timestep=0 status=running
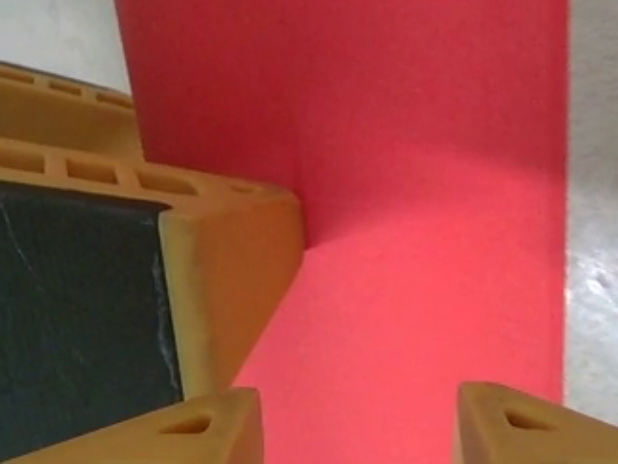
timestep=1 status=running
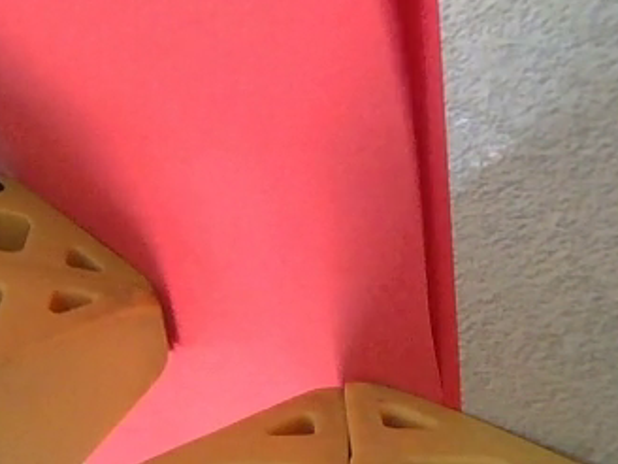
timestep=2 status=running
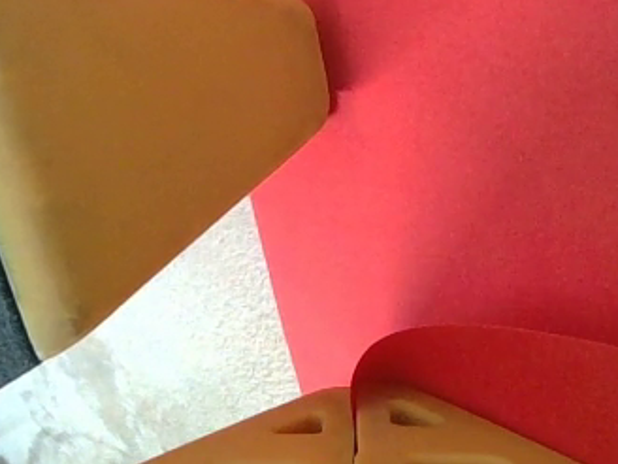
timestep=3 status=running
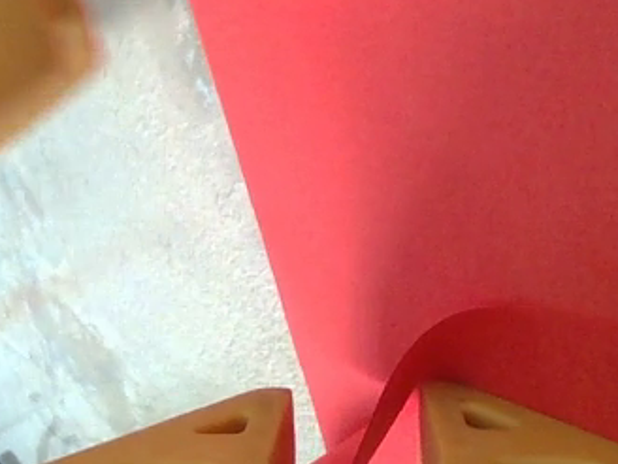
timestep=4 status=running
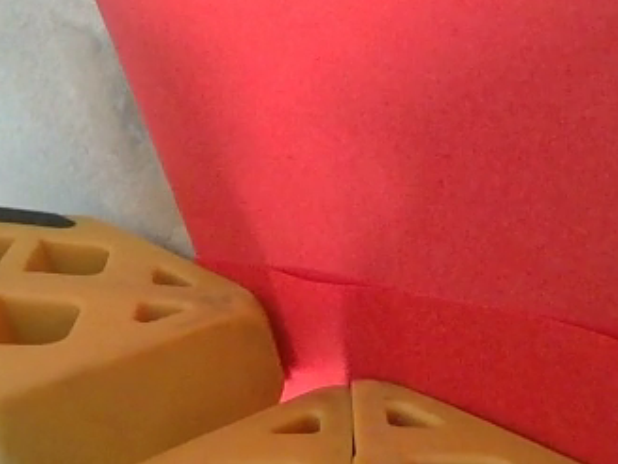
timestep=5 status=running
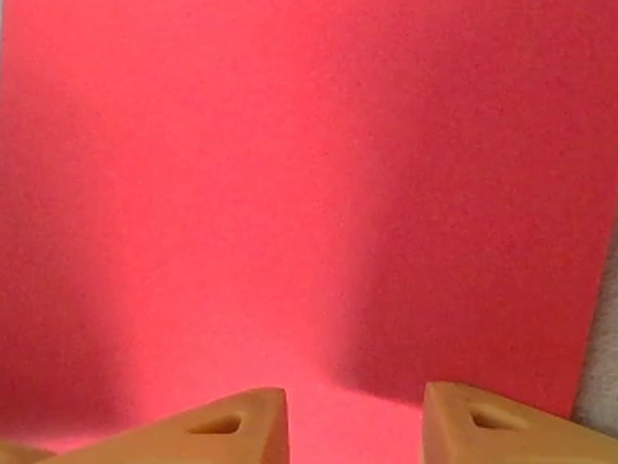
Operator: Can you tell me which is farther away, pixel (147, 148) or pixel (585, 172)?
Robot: pixel (147, 148)
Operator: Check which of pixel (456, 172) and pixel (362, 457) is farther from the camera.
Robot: pixel (362, 457)
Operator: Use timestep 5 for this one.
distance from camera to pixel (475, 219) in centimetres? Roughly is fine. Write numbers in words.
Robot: eight centimetres
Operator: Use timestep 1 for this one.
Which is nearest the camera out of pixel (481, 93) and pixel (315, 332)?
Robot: pixel (481, 93)
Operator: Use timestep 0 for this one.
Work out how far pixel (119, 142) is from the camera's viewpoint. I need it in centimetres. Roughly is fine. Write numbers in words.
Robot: seventeen centimetres
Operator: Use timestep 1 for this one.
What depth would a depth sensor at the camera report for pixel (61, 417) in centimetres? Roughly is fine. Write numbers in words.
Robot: eleven centimetres
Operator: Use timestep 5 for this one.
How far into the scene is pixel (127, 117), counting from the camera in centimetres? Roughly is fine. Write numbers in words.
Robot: eleven centimetres
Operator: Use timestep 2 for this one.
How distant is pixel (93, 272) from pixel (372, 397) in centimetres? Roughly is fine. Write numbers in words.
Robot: four centimetres
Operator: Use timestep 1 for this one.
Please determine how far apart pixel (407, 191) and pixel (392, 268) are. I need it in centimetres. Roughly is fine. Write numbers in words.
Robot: one centimetre
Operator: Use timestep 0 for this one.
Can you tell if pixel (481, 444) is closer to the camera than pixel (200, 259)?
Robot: yes
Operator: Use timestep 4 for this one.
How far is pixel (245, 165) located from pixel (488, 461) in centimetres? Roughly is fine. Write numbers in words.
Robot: four centimetres
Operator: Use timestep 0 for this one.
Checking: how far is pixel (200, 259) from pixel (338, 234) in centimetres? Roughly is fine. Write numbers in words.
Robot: four centimetres
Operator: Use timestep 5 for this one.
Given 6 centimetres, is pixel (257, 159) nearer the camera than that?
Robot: no
